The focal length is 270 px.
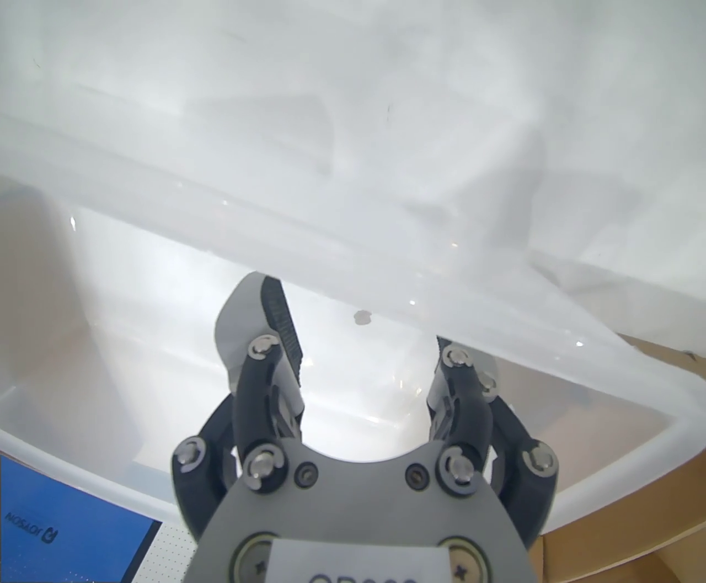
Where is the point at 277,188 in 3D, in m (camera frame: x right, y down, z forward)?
(-0.036, -0.052, 0.131)

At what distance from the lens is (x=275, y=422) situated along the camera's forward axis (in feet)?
0.243

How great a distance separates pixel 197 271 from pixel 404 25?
16.5 cm

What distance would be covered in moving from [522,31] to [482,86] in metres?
0.025

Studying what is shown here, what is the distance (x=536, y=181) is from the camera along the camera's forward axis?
0.402 feet

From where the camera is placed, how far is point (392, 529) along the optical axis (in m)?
0.052

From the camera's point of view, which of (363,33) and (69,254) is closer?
(363,33)

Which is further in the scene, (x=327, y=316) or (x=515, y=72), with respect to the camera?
(x=327, y=316)

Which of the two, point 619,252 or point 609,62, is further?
point 619,252

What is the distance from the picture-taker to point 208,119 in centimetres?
12.1

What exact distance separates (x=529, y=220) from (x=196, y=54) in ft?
0.572

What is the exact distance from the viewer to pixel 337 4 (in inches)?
3.82

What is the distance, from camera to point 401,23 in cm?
9.9

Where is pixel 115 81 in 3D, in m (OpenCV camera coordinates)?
(-0.112, -0.101, 0.114)

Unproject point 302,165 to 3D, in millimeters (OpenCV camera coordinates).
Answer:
(-23, -62, 128)

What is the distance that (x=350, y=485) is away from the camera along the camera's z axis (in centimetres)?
5.8

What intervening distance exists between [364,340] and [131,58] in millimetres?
192

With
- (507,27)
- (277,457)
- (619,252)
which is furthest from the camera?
(619,252)

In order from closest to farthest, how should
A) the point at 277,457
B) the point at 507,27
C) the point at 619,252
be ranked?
the point at 277,457, the point at 507,27, the point at 619,252

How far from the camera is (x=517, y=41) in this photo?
0.098 meters

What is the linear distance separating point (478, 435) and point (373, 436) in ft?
0.621

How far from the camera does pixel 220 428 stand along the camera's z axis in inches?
3.09

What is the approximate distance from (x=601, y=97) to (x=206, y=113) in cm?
17.9
